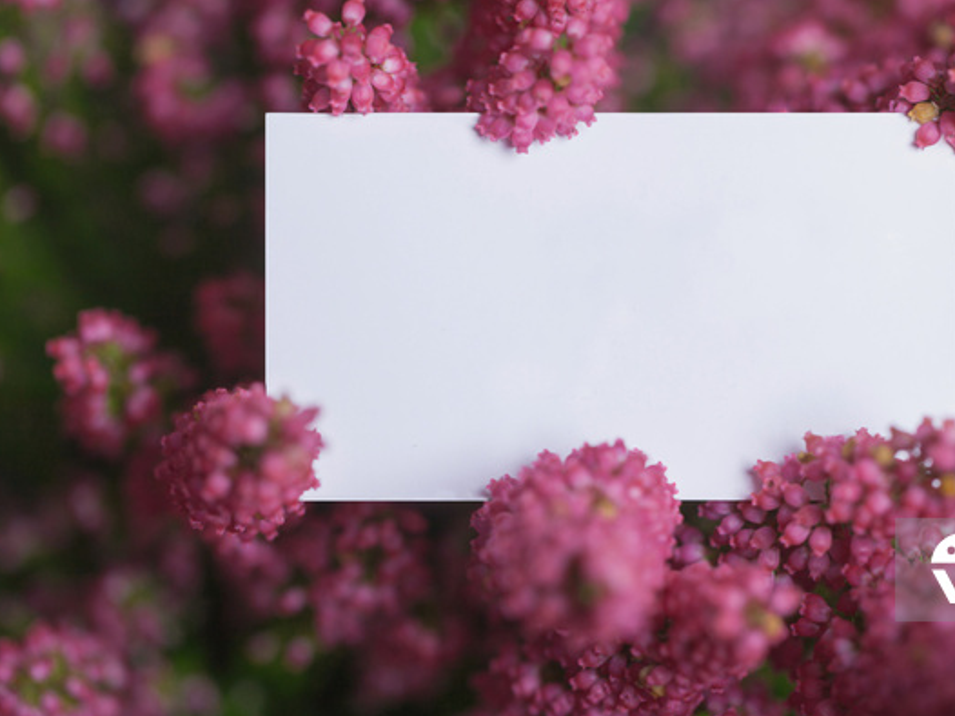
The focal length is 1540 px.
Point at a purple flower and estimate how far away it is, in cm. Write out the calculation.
Pixel: (578, 544)
Endpoints: (494, 606), (669, 482)
Apparent size = sqrt((669 - 494)**2 + (606 - 482)**2) = 214 px
Real size ~ 2.5 cm
Distance from the camera = focal length * real size / apparent size = 1540 * 2.5 / 214 = 18.0 cm
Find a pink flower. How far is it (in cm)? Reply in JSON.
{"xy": [547, 28], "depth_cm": 19.4}
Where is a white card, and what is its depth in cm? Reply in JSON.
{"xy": [609, 289], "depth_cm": 20.2}
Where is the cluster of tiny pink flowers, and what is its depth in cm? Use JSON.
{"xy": [865, 497], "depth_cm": 19.3}
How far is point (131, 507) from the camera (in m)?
0.235
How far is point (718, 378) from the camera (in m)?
0.203
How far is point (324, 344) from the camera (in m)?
0.202
